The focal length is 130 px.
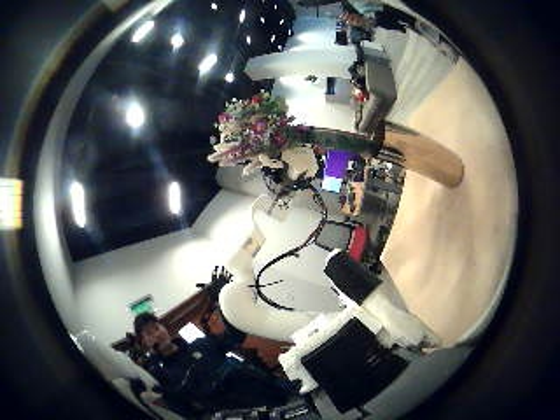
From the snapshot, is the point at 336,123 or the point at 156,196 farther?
the point at 336,123

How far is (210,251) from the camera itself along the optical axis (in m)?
1.978

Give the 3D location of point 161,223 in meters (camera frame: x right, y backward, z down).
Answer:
(-2.341, -2.160, 0.335)

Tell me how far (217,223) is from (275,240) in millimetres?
1213

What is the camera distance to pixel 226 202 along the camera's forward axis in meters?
2.876

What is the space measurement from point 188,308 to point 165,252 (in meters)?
1.211

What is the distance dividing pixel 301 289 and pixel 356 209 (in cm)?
134.6

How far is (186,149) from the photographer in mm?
2271

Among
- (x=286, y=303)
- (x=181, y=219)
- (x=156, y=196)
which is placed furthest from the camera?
(x=181, y=219)

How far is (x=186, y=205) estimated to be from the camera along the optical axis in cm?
264.0

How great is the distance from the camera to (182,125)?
201.4 cm

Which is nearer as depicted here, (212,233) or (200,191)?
(212,233)

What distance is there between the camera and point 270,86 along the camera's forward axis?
377.1 cm

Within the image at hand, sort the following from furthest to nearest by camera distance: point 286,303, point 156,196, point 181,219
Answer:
point 181,219, point 156,196, point 286,303

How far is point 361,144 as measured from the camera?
11.09 inches

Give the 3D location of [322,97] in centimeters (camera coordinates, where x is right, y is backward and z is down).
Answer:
(150.7, -336.6, -355.7)

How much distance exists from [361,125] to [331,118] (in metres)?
1.103

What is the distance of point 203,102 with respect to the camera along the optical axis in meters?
2.189

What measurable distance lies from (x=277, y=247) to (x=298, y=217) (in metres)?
0.746

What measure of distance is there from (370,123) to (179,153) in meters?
4.329

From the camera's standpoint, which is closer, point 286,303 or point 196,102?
point 286,303

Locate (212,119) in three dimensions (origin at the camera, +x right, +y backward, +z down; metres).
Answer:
(-1.500, -2.576, -2.046)

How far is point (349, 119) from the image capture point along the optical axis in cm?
326.1
